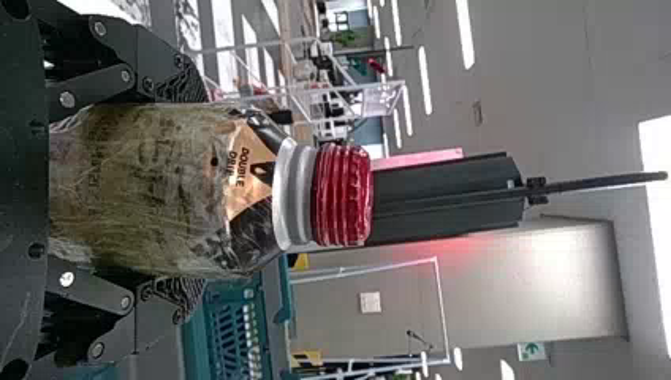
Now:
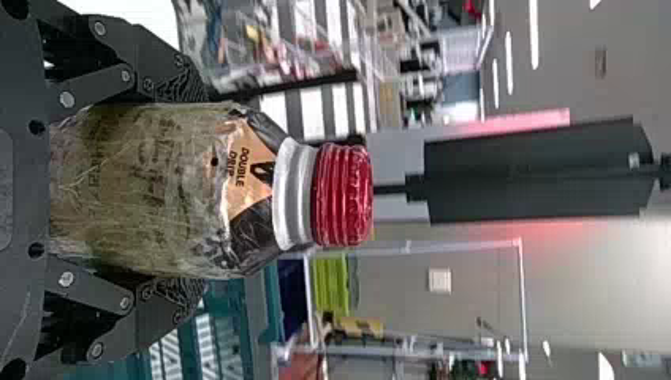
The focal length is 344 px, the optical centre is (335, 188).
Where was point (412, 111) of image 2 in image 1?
hidden
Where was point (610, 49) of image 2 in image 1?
[483, 102]
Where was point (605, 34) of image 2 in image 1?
[478, 90]
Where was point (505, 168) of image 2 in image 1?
[422, 193]
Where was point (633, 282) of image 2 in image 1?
[519, 284]
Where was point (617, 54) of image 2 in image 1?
[488, 106]
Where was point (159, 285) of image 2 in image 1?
on the gripper
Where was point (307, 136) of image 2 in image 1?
hidden
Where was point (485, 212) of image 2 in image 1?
[409, 231]
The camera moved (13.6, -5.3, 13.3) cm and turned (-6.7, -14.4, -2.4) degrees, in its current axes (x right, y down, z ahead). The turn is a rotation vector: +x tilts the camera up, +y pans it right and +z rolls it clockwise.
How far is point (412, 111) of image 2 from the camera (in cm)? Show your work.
Same point in image 1: hidden, so can't triangulate
Estimated depth ≈ 896.9 cm
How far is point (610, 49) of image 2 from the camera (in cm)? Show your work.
Same point in image 1: (483, 102)
Lens distortion: small
Without the rotation = (483, 102) rotated by (6.7, 14.4, 2.4) degrees = (615, 49)
Disparity in x = 615 - 610 = 5 px, too small to triangulate
Estimated depth ≈ 312.6 cm
